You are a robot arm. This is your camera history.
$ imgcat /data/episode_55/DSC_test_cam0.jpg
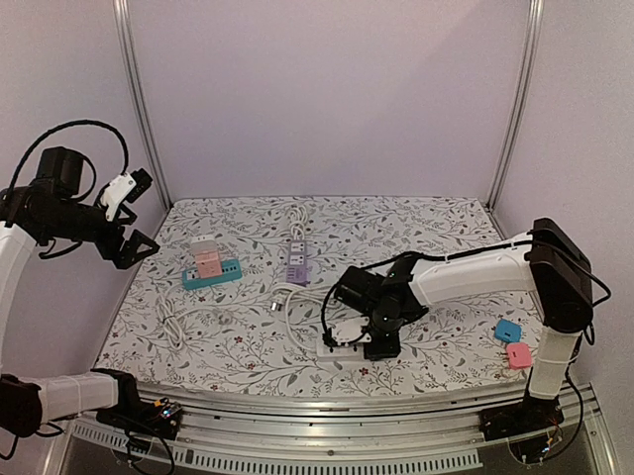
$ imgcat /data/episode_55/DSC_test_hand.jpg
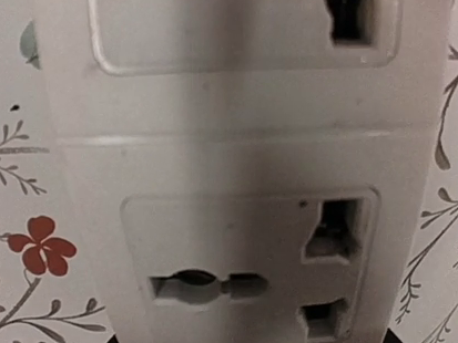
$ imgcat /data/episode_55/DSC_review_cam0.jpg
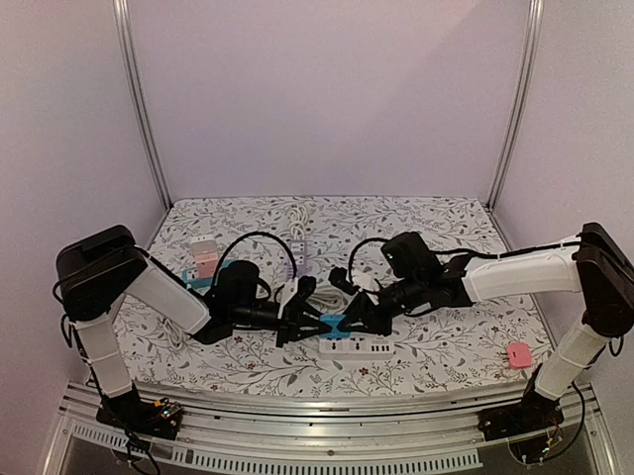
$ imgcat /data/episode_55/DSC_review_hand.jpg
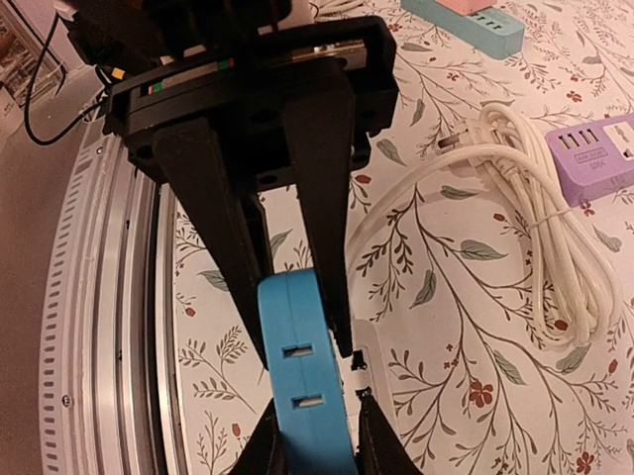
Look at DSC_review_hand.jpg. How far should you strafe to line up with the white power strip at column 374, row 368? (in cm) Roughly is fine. right: 3
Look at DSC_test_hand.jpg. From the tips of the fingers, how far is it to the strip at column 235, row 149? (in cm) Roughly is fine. 7
